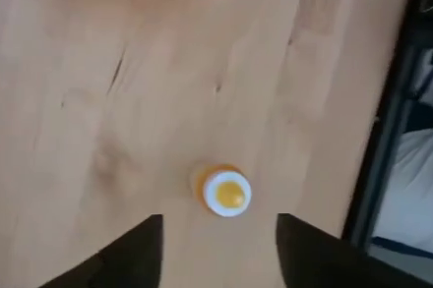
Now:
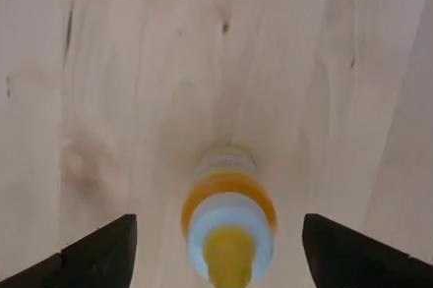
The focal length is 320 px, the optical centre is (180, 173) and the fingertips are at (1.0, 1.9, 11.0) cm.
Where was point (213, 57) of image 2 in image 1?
[208, 104]
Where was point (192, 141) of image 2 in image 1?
[188, 156]
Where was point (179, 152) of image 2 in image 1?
[178, 163]
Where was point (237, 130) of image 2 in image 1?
[218, 153]
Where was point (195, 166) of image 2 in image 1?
[189, 173]
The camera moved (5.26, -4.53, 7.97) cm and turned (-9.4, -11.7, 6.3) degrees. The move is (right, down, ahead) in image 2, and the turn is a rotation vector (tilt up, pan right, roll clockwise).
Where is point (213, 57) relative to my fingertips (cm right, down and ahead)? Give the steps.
Match in image 1: (208, 104)
Lens distortion: small
With the camera's turn undone = (208, 104) rotated by (9.4, 11.7, -6.3) degrees = (268, 36)
Disparity in x = 268 - 213 = 55 px
Pixels from centre = 268 - 180 = 88 px
Depth = (focal length * move right - pixels from centre * move ahead) / disparity = (320 * 5.26 - 88 * 7.97) / 55 = (1683.2 - 701.36) / 55 = 981.84 / 55 = 17.9 cm
Right of the camera = (x - centre x) * depth / focal length = (213 - 180) * 17.9 / 320 = 1.8 cm
Down from the camera = (y - centre y) * depth / focal length = (57 - 173) * 17.9 / 320 = -6.5 cm
From the fingertips = (right, down, depth) - fingertips = (1.8, -6.5, 17.9) - (1.0, 1.9, 11.0) = (0.8, -8.4, 6.9) cm
Would the fingertips close on that exact spot? no
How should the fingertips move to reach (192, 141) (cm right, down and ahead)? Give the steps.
Match in image 1: (188, 156)
Lens distortion: small
With the camera's turn undone = (188, 156) rotated by (9.4, 11.7, -6.3) degrees = (251, 97)
Disparity in x = 251 - 192 = 59 px
Pixels from centre = 251 - 180 = 71 px
Depth = (focal length * move right - pixels from centre * move ahead) / disparity = (320 * 5.26 - 71 * 7.97) / 59 = (1683.2 - 565.87) / 59 = 1117.33 / 59 = 18.9 cm
Right of the camera = (x - centre x) * depth / focal length = (192 - 180) * 18.9 / 320 = 0.7 cm
Down from the camera = (y - centre y) * depth / focal length = (141 - 173) * 18.9 / 320 = -1.9 cm
From the fingertips = (right, down, depth) - fingertips = (0.7, -1.9, 18.9) - (1.0, 1.9, 11.0) = (-0.3, -3.8, 7.9) cm
Would the fingertips close on that exact spot? no
